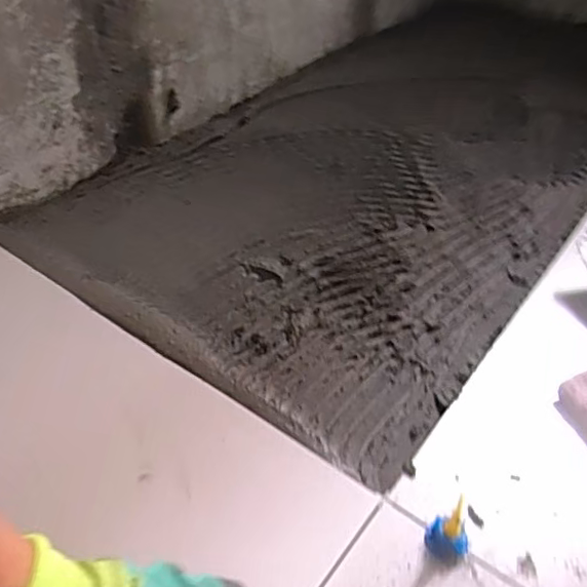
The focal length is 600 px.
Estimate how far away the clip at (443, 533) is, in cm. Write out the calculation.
Edge pixels: (459, 497), (465, 556)
Physical span ~ 4.7 cm
Span in the image = sqrt((465 - 459)**2 + (556 - 497)**2) = 59 px
Depth = focal length * physical span / span in the image = 600 * 4.7 / 59 = 47.8 cm
